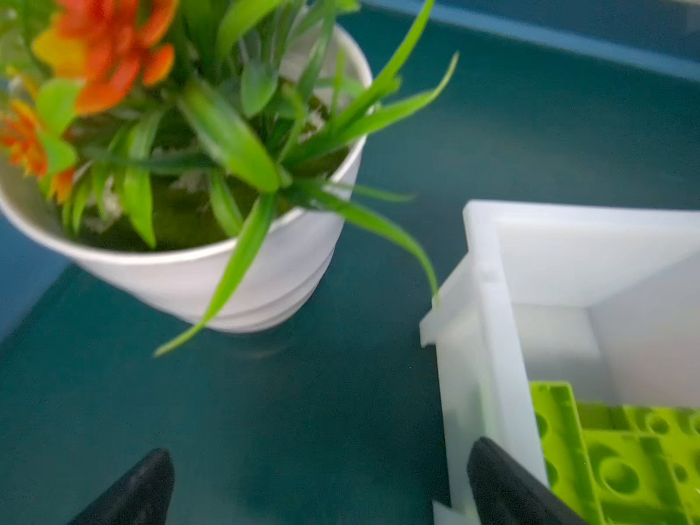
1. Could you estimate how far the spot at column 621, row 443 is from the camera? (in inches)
5 inches
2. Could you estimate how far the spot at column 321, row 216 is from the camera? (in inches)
3 inches
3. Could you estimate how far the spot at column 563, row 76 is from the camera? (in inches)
13 inches
